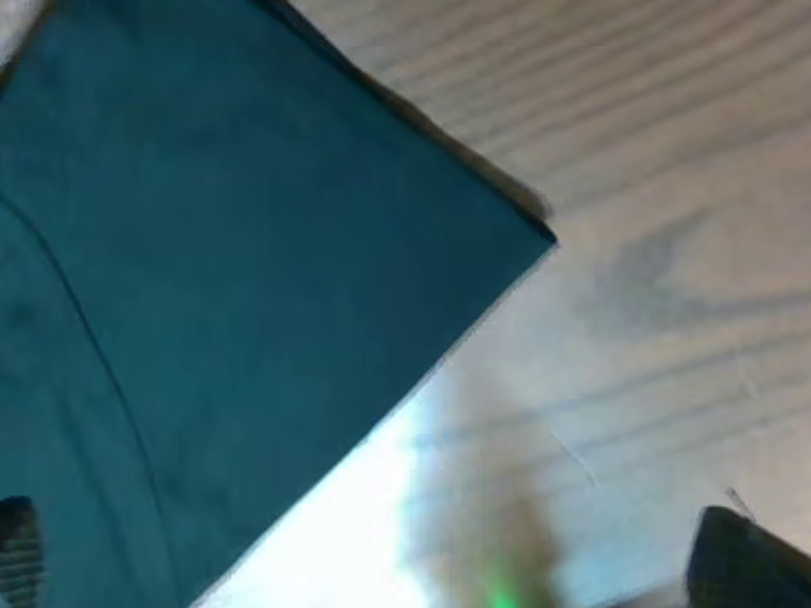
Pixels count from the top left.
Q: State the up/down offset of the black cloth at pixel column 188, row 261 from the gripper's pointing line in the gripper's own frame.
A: 4 millimeters up
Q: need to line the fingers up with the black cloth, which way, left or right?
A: left
